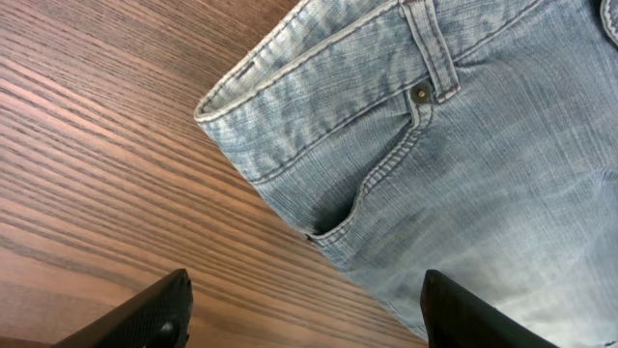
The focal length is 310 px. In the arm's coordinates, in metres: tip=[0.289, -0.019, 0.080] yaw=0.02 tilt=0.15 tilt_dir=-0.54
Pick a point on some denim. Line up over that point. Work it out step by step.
Denim: pixel (456, 183)
Going straight down, the gripper lands at: (289, 167)
Offset right in the image ≈ 0.099 m
Offset up in the image ≈ -0.021 m
Image right, in the arm's axes = (cos(yaw), sin(yaw)) = (cos(0.02), sin(0.02)) = (1.000, 0.020)
Image up, in the arm's axes = (-sin(yaw), cos(yaw)) = (-0.020, 1.000)
Move = offset right × image right + offset up × image up = 0.099 × (1.000, 0.020) + (-0.021) × (-0.020, 1.000) = (0.099, -0.019) m
New position = tip + move = (0.289, -0.019) + (0.099, -0.019) = (0.388, -0.038) m
Length of the move = √(0.099² + (-0.019)²) = 0.101 m
Lined up to begin with (within 0.02 m)? 0.101 ≥ 0.02, so no
